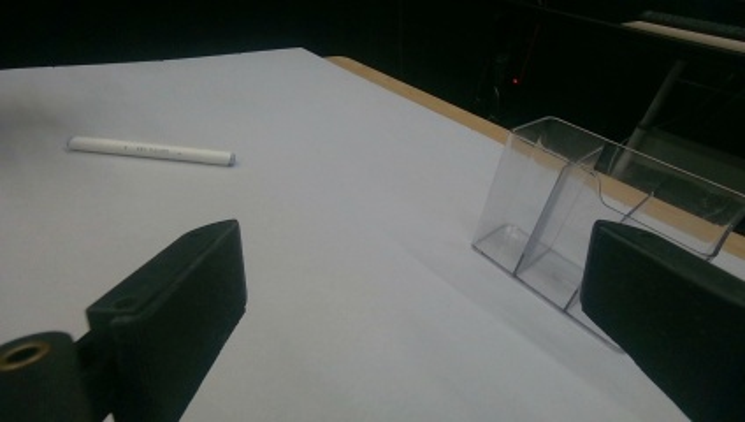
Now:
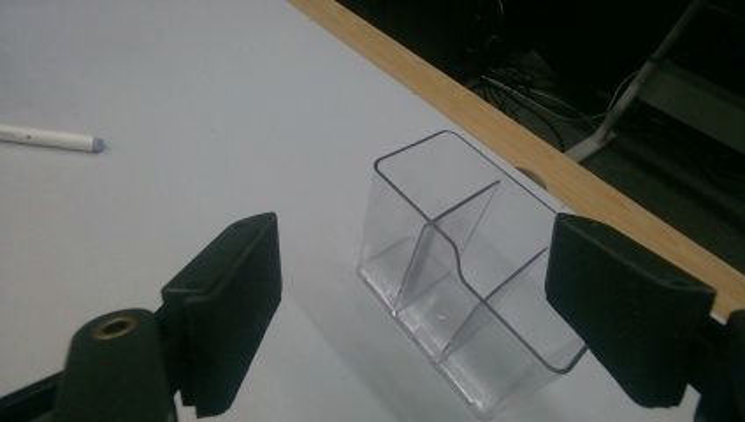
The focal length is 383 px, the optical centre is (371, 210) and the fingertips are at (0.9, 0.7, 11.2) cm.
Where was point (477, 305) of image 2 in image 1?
[622, 219]
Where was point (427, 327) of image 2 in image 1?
[548, 286]
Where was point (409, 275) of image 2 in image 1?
[532, 240]
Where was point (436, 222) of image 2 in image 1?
[576, 162]
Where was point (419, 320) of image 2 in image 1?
[538, 281]
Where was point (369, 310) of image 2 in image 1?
[490, 273]
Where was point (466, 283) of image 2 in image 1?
[609, 207]
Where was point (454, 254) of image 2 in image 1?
[597, 183]
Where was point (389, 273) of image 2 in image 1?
[499, 248]
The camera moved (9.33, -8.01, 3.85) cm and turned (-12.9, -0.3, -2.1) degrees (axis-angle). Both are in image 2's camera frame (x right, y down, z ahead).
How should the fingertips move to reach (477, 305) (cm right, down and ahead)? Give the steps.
Same point in image 1: (622, 219)
Lens distortion: small
Without the rotation = (622, 219) rotated by (12.9, 0.3, 2.1) degrees = (630, 141)
Parallax in y = 141 − 305 = -164 px
Pixels from centre = 141 − 210 = -69 px
Depth = (focal length × move down − pixels from centre × move ahead) / parallax = (383 × (-8.01) − (-69) × 3.85) / (-164) = (-3067.83 − (-265.65)) / (-164) = -2802.18 / (-164) = 17.1 cm
Right of the camera = (x − centre x) × depth / focal length = (477 − 371) × 17.1 / 383 = 4.7 cm
Down from the camera = (y − centre y) × depth / focal length = (305 − 210) × 17.1 / 383 = 4.2 cm
Offset = (right, down, depth) − fingertips = (4.7, 4.2, 17.1) − (0.9, 0.7, 11.2) = (3.8, 3.5, 5.9) cm
Is that point where the fingertips would close? no
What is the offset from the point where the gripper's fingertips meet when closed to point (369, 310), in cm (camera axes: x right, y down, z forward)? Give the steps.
Same point in image 1: (490, 273)
Lens distortion: small
Without the rotation = (490, 273) rotated by (12.9, 0.3, 2.1) degrees = (490, 191)
Parallax in x = 490 − 369 = 121 px
Pixels from centre = 490 − 371 = 119 px
Depth = (focal length × move right − pixels from centre × move ahead) / parallax = (383 × 9.33 − 119 × 3.85) / 121 = (3573.39 − 458.15) / 121 = 3115.24 / 121 = 25.7 cm
Right of the camera = (x − centre x) × depth / focal length = (369 − 371) × 25.7 / 383 = -0.1 cm
Down from the camera = (y − centre y) × depth / focal length = (310 − 210) × 25.7 / 383 = 6.7 cm
Offset = (right, down, depth) − fingertips = (-0.1, 6.7, 25.7) − (0.9, 0.7, 11.2) = (-1.0, 6.0, 14.5) cm
Is that point where the fingertips would close? no
